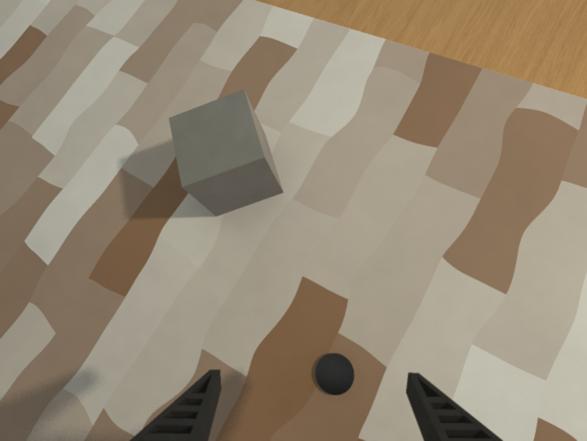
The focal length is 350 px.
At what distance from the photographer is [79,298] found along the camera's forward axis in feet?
0.750

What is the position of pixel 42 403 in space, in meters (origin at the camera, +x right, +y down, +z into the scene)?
(-0.150, 0.109, 0.211)

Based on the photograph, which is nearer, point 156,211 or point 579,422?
point 579,422

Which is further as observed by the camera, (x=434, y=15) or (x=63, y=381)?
(x=434, y=15)

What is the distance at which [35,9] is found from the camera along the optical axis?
0.337 meters

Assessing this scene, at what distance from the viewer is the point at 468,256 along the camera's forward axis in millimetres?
193

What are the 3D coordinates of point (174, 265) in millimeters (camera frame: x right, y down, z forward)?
(-75, 29, 223)

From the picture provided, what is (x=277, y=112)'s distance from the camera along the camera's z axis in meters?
0.247

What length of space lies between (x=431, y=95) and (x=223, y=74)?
15.0cm

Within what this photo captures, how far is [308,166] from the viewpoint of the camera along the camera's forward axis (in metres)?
0.229

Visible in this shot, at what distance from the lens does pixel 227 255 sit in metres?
0.219

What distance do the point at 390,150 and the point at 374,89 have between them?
0.157 ft

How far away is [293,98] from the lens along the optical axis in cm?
24.8

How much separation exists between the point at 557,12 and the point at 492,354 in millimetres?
1337

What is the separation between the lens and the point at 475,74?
0.746ft

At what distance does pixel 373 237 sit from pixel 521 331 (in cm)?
8.6

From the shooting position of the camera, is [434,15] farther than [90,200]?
Yes
